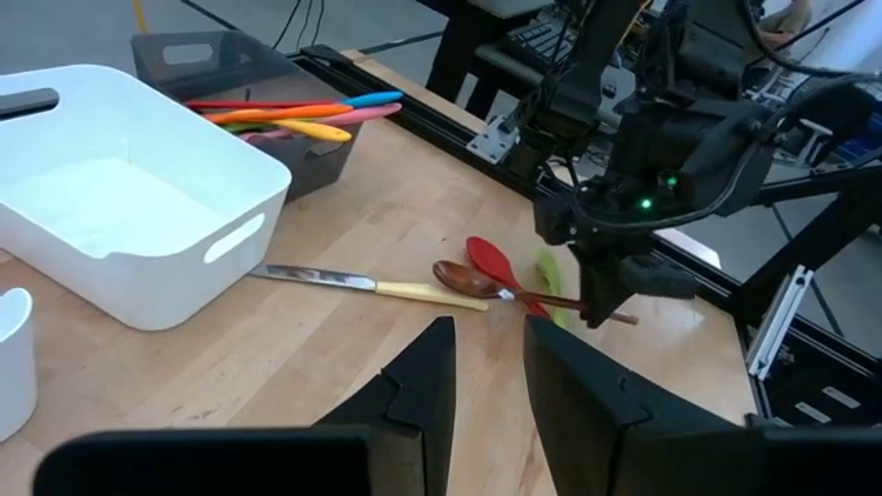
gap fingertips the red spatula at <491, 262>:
36.3 cm
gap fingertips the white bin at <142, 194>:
38.0 cm
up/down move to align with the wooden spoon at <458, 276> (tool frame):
11.4 cm down
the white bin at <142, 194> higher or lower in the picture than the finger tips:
higher
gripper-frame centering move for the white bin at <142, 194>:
26.6 cm left and 2.6 cm down
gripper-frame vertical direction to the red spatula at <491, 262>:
down
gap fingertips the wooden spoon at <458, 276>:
32.5 cm
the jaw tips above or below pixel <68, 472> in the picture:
above
